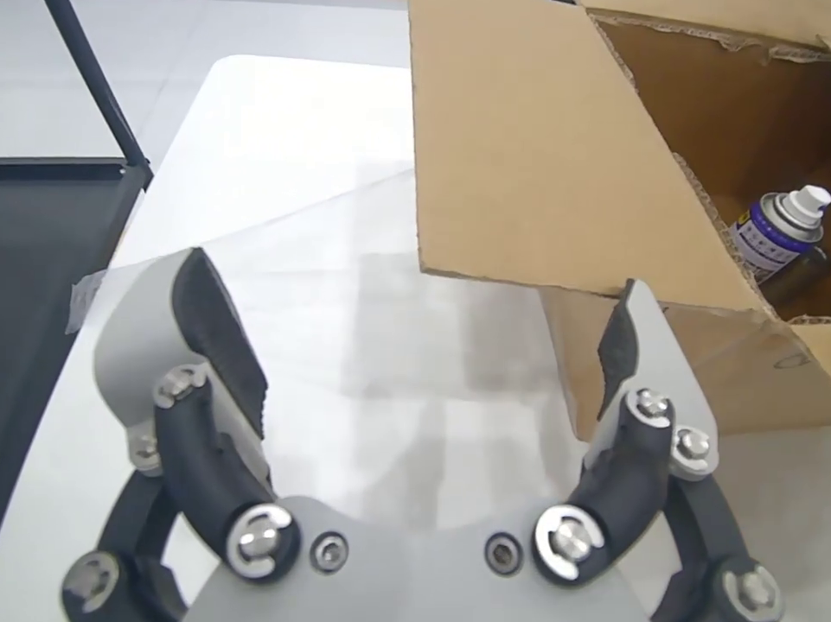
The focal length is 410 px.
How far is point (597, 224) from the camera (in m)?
0.148
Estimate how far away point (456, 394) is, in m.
0.273
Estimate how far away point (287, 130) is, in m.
0.408
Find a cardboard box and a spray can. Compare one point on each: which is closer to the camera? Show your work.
Cardboard box: pixel (559, 121), depth ≈ 18.1 cm
Spray can: pixel (782, 225), depth ≈ 25.2 cm
Comparison: 18.1 < 25.2
Closer to the camera: cardboard box
